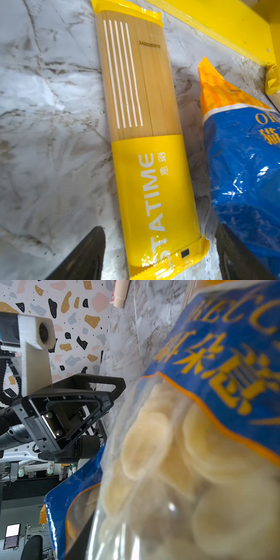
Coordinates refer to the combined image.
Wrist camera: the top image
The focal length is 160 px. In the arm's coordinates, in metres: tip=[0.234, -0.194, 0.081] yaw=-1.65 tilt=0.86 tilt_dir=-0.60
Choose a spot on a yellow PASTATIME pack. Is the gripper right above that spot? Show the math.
Yellow PASTATIME pack: at (145, 117)
Going straight down, the gripper lands at: (126, 220)
Gap right in the image ≈ 0.013 m
Gap up in the image ≈ 0.092 m
Image right, in the arm's axes = (cos(yaw), sin(yaw)) = (cos(-1.65), sin(-1.65)) = (-0.079, -0.997)
Image up, in the arm's axes = (-sin(yaw), cos(yaw)) = (0.997, -0.079)
Move = gap right × image right + gap up × image up = 0.013 × (-0.079, -0.997) + 0.092 × (0.997, -0.079) = (0.091, -0.020) m
Goal = tip + move = (0.234, -0.194) + (0.091, -0.020) = (0.325, -0.214) m
Distance to move = √(0.091² + (-0.020)²) = 0.093 m
Lined up (within 0.02 m)? 0.093 ≥ 0.02, so no
